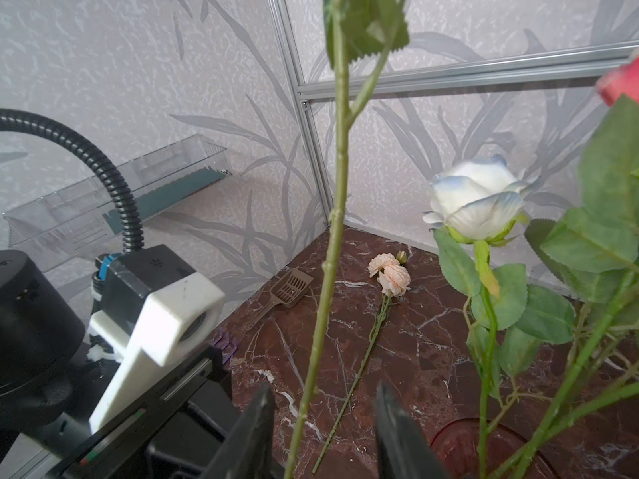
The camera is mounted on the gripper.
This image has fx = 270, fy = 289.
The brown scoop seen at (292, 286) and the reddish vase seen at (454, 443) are 533mm apart.
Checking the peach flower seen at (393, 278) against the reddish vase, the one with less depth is the reddish vase.
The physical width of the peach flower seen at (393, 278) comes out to 65mm.
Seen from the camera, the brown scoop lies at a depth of 731mm.
